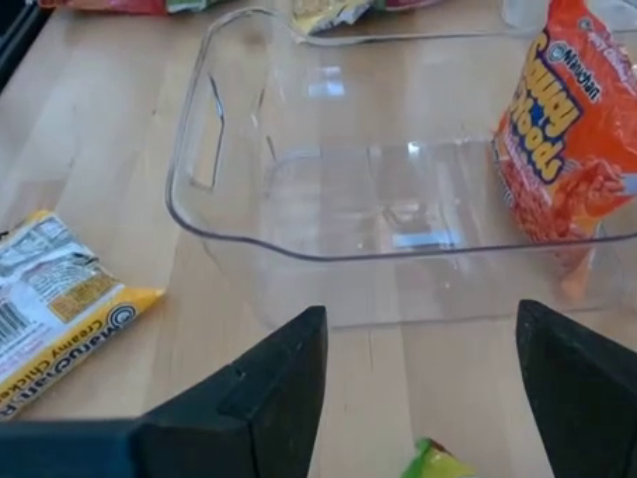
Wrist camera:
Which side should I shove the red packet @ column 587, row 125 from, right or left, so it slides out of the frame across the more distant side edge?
right

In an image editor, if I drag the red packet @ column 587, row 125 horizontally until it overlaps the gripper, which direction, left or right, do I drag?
left

